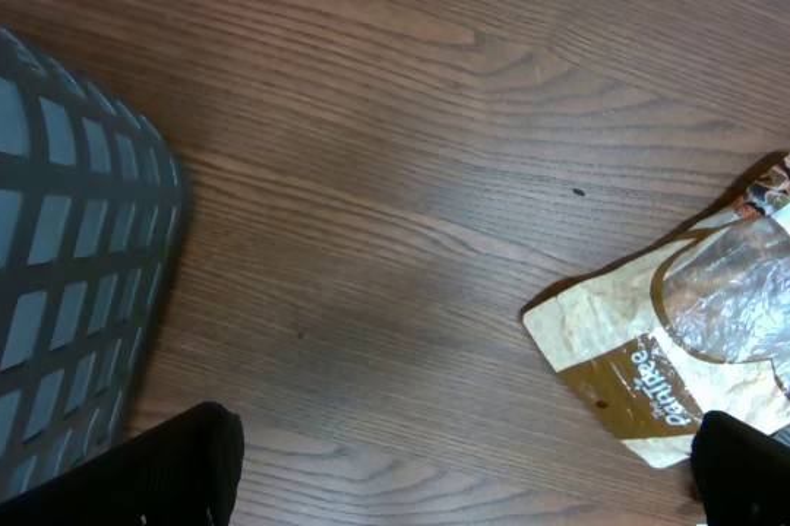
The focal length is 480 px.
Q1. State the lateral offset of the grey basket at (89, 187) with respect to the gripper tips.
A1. Maybe 14.4 cm to the left.

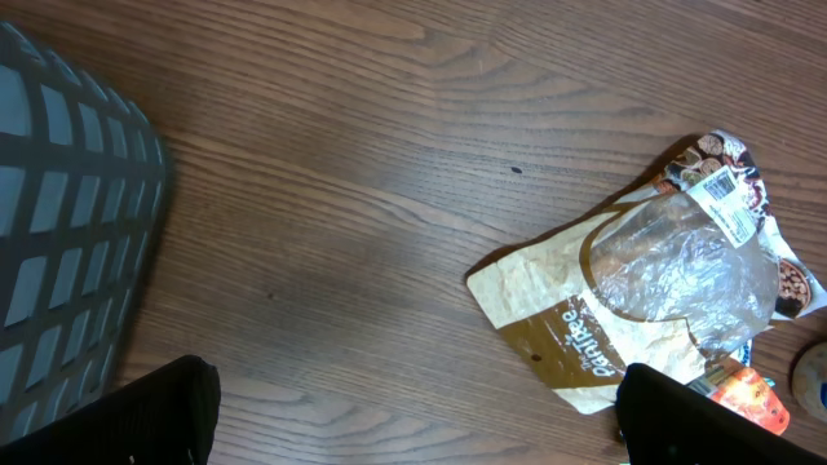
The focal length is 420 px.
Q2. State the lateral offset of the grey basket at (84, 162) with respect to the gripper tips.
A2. Maybe 14.3 cm to the left.

